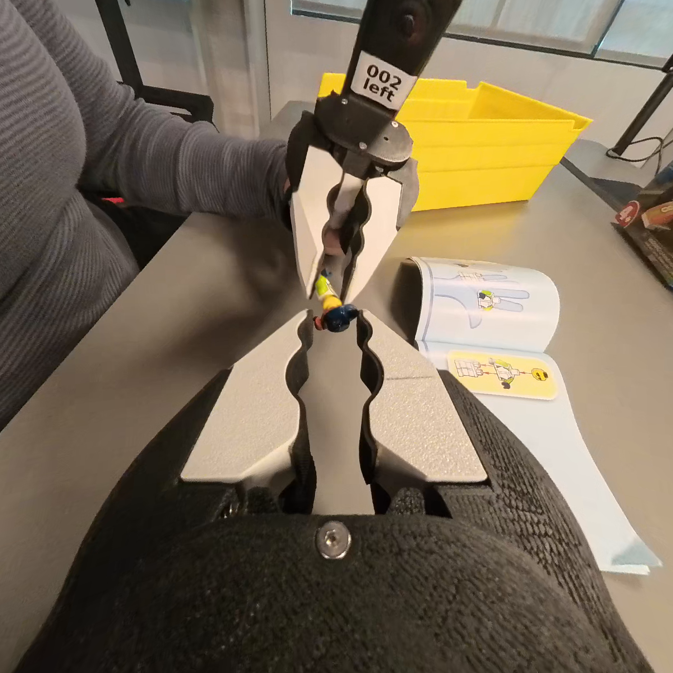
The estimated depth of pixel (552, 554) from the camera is 5.1 centimetres.
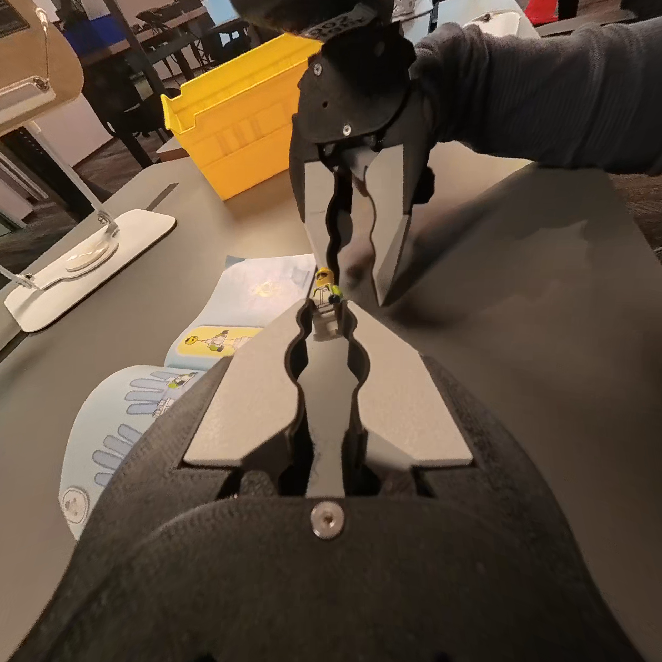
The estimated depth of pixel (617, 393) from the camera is 14.2 centimetres.
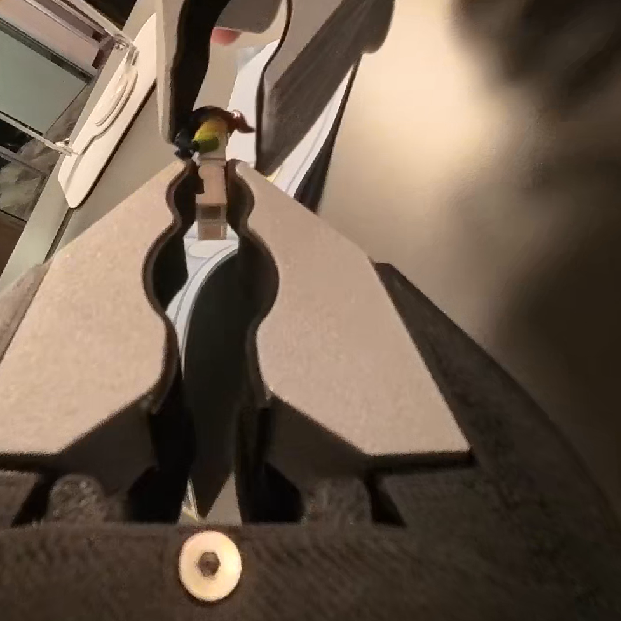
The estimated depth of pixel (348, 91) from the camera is 23.0 centimetres.
